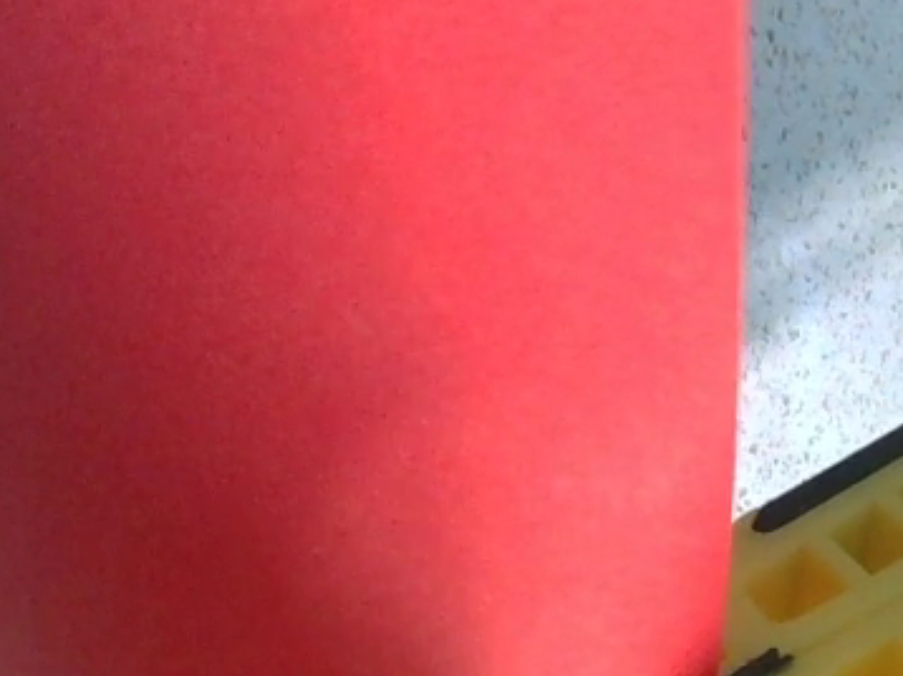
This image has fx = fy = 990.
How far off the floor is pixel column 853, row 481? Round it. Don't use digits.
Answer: Six centimetres
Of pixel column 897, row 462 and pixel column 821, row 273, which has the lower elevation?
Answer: Pixel column 821, row 273
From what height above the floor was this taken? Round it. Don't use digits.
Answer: Twelve centimetres
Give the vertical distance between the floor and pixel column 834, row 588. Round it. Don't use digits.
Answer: Seven centimetres
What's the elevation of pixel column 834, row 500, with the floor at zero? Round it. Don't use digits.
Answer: Six centimetres
